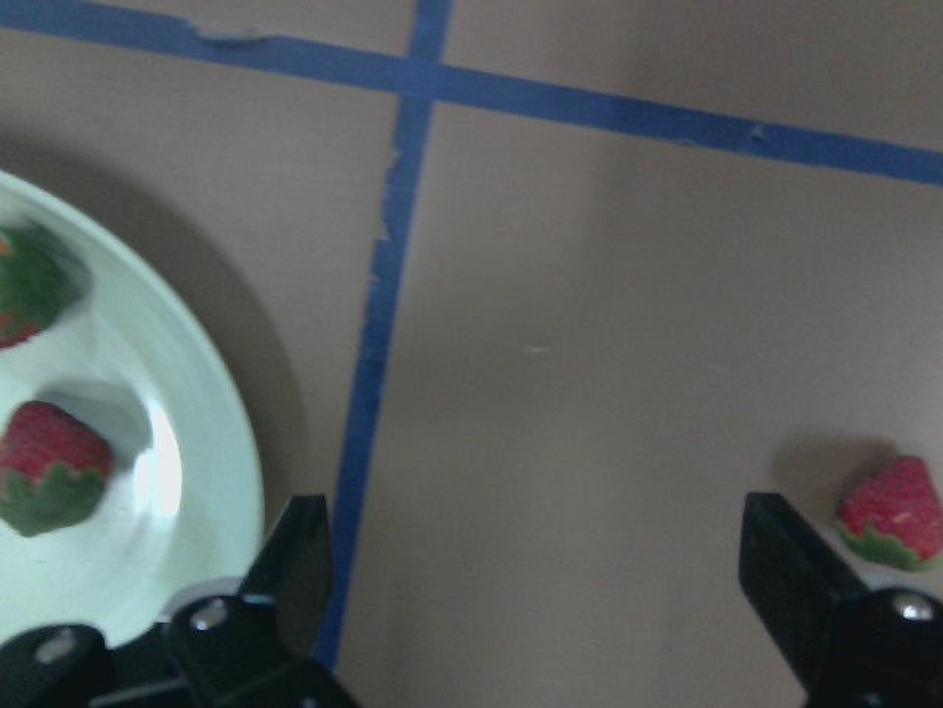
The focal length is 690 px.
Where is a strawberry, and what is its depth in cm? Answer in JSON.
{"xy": [53, 457], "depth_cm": 19.1}
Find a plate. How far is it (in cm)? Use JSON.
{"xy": [128, 362], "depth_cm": 19.9}
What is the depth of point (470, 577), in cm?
23.9
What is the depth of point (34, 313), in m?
0.180
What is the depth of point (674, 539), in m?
0.241
